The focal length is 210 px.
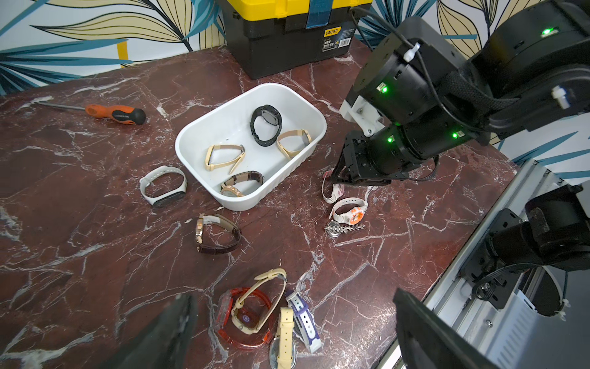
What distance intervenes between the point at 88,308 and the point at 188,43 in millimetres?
571

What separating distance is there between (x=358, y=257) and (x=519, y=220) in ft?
1.146

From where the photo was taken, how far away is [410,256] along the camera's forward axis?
0.353 m

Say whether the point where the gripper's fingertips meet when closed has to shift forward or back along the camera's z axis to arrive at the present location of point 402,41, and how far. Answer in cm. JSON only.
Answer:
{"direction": "forward", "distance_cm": 7.1}

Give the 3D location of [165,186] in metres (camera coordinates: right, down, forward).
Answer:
(-0.218, 0.005, 0.348)

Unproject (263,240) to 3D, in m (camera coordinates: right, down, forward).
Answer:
(-0.050, 0.085, 0.330)

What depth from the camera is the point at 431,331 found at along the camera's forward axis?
2.77 inches

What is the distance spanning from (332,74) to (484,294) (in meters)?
0.548

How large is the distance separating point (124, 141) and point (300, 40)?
42.9cm

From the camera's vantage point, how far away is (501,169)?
1.618 feet

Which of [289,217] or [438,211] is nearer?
[289,217]

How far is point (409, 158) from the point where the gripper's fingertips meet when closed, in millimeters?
207

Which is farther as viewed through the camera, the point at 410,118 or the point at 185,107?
the point at 185,107

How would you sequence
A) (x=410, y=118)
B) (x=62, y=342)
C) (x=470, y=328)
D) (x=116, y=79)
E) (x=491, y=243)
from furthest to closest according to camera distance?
(x=116, y=79) > (x=491, y=243) > (x=470, y=328) > (x=62, y=342) > (x=410, y=118)

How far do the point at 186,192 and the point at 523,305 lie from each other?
0.584 meters

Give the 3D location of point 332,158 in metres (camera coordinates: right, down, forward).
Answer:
(0.080, -0.050, 0.432)

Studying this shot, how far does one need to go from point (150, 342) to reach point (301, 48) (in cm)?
58.4

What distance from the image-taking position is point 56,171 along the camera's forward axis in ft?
1.092

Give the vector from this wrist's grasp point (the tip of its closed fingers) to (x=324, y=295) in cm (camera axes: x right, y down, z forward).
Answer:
(4.4, 10.4, 20.9)

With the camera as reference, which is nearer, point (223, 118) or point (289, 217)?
point (289, 217)

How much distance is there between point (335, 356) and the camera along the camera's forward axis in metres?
0.271

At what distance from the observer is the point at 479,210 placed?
0.424 m

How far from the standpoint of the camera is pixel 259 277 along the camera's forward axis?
0.260 m

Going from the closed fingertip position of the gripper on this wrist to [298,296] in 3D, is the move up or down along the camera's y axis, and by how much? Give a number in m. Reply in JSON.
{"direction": "down", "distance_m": 0.089}

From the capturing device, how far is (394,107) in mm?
194

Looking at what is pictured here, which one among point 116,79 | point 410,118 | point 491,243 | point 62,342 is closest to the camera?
point 410,118

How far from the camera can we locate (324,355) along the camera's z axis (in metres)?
0.270
